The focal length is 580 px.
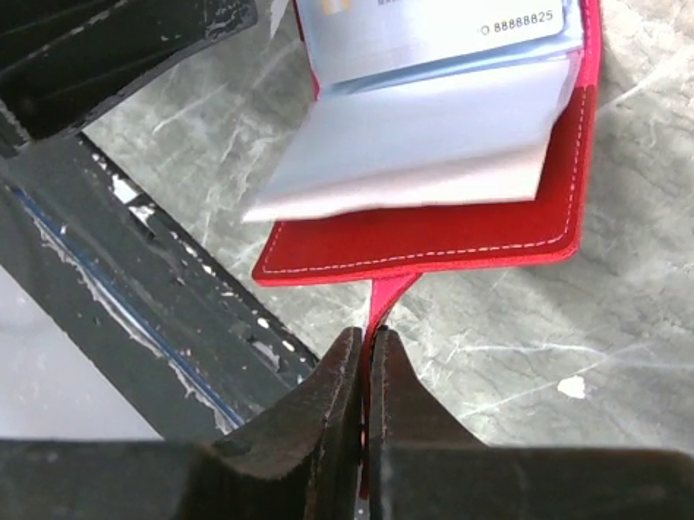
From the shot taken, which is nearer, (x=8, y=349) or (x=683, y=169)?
(x=683, y=169)

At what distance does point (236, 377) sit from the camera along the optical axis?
29.0cm

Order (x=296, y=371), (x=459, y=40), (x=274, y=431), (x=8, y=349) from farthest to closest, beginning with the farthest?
(x=8, y=349)
(x=296, y=371)
(x=459, y=40)
(x=274, y=431)

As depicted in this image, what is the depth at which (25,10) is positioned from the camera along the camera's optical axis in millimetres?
157

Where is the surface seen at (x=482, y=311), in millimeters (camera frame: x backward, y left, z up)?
(-210, -50, -19)

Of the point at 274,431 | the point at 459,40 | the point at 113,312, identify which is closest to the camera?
the point at 274,431

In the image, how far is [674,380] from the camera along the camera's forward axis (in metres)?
0.18

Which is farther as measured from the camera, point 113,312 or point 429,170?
point 113,312

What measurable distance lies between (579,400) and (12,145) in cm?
19.6

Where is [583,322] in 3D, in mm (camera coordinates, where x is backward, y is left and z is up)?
(-190, -81, -21)

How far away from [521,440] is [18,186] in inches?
12.06

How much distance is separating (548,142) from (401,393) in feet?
0.26

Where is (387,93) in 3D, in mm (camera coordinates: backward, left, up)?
(-193, -14, 56)

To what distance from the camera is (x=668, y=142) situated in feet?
0.53

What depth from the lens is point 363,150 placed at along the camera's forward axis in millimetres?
173

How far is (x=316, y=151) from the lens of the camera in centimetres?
18.5

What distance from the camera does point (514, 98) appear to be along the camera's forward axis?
160mm

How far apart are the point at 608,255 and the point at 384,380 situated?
111 mm

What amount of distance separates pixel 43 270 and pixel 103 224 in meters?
0.07

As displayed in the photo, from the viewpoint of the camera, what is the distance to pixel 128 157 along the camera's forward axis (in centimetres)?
29.2

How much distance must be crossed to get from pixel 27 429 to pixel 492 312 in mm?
366

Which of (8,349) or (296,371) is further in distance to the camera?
(8,349)

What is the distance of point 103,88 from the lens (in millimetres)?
177
